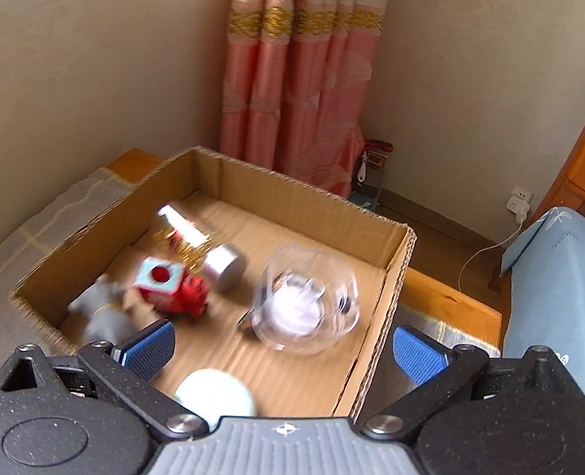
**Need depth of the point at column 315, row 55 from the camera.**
23.6 in

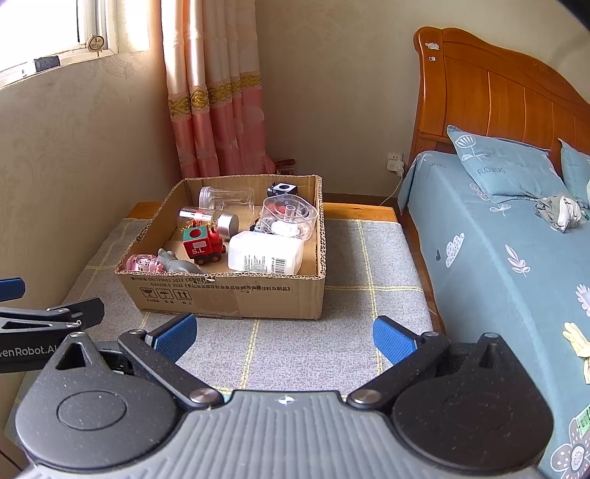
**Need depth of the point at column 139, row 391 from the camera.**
2.1 in

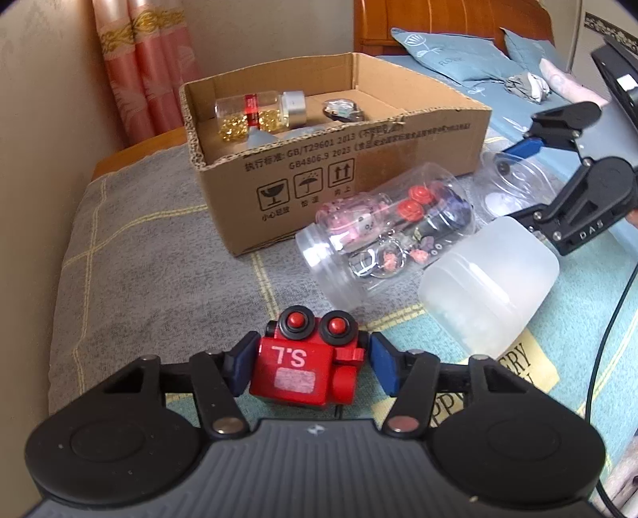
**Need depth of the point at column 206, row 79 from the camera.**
11.6 in

